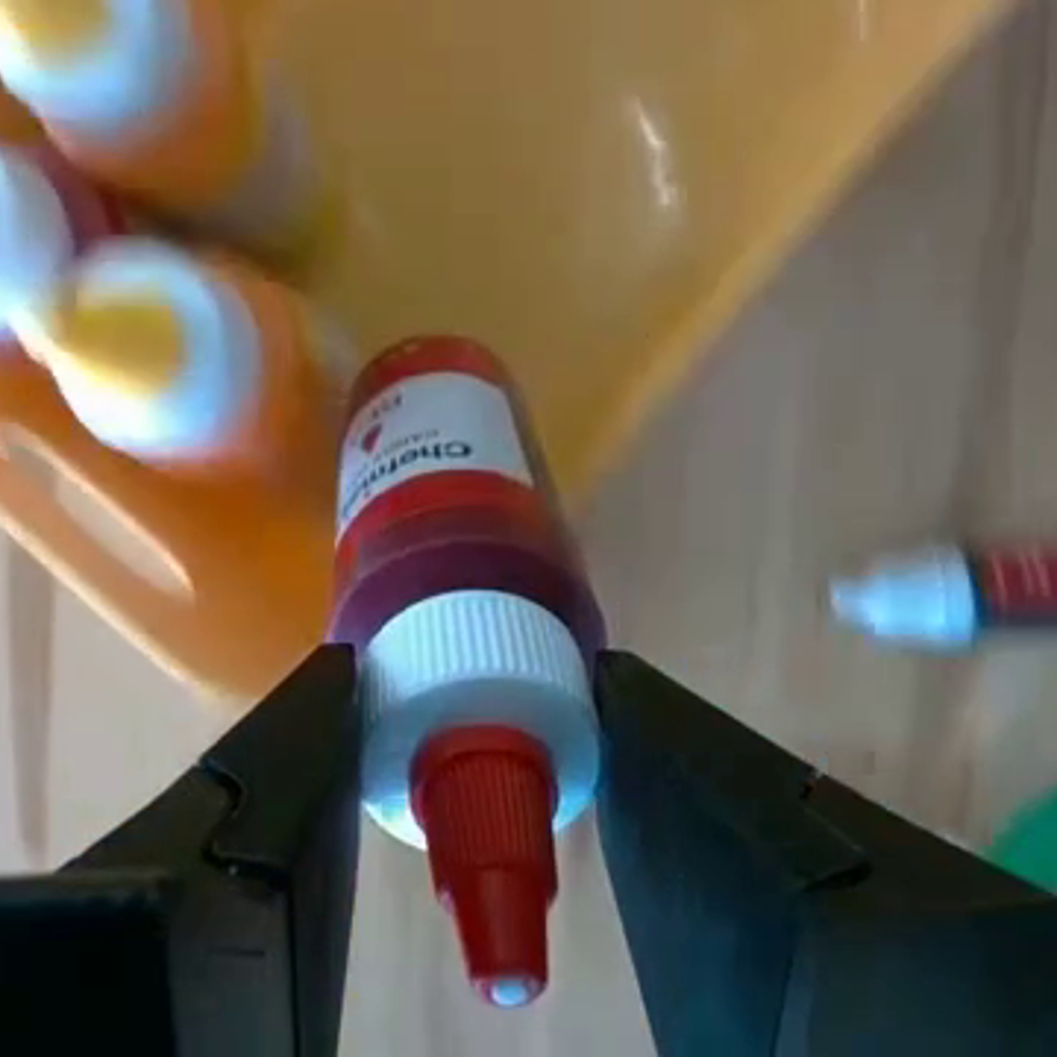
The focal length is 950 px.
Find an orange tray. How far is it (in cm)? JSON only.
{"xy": [591, 151], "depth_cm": 21.2}
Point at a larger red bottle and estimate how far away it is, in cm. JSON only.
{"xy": [468, 615], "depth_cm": 9.8}
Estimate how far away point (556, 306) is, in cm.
21.5
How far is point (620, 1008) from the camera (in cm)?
22.2
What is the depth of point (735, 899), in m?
0.07
